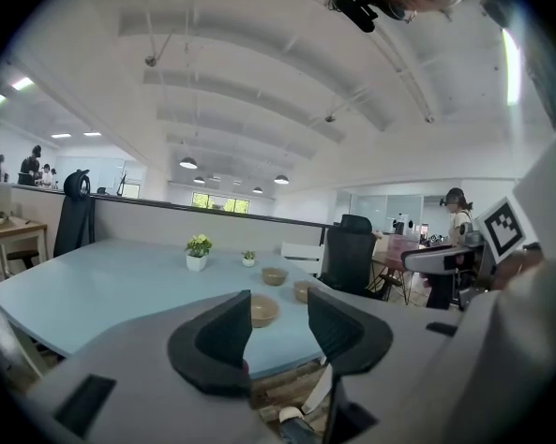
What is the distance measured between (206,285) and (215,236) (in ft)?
1.560

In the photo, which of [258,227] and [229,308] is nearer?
[229,308]

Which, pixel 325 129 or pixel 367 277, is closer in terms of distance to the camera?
pixel 367 277

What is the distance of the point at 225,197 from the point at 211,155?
1.720m

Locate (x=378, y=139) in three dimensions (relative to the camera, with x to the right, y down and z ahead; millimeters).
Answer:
(2460, -2021, 2707)

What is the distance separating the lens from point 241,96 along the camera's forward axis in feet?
8.222

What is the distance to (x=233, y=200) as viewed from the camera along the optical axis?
5467mm

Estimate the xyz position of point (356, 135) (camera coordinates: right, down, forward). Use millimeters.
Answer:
(2183, -2394, 3219)

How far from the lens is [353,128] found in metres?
3.029

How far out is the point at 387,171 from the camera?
2595 millimetres

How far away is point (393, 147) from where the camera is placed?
2.409 m

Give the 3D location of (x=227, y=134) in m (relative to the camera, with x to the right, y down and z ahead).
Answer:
(-1.604, -2.760, 3.868)

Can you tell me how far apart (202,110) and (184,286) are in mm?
4378

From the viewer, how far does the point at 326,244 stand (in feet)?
4.172

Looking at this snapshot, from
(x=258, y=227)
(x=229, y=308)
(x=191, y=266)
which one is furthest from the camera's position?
(x=258, y=227)

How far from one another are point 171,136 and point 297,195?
5.119 meters

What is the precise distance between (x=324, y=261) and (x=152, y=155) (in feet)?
18.172

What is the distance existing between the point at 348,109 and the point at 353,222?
265.8cm

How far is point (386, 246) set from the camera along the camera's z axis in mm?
1480

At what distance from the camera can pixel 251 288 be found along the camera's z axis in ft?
1.623

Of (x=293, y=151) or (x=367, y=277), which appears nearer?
(x=367, y=277)

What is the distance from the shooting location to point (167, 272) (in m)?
0.461

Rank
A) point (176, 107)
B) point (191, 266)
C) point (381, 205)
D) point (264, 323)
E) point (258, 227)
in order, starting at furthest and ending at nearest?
1. point (381, 205)
2. point (176, 107)
3. point (258, 227)
4. point (191, 266)
5. point (264, 323)
